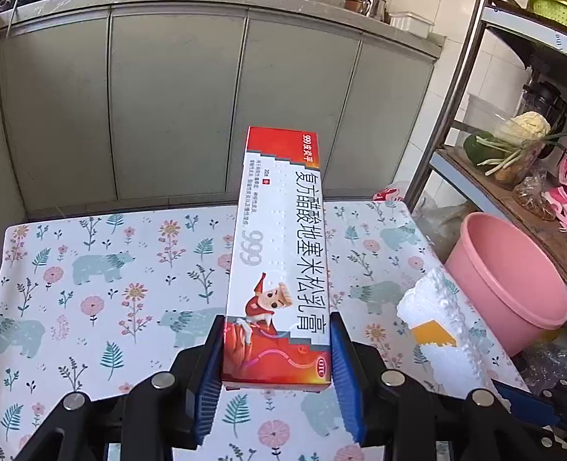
Between pixel (200, 123) and the metal shelf rack, which is at greater depth? Not visible? Then just say 'n/a'.
pixel (200, 123)
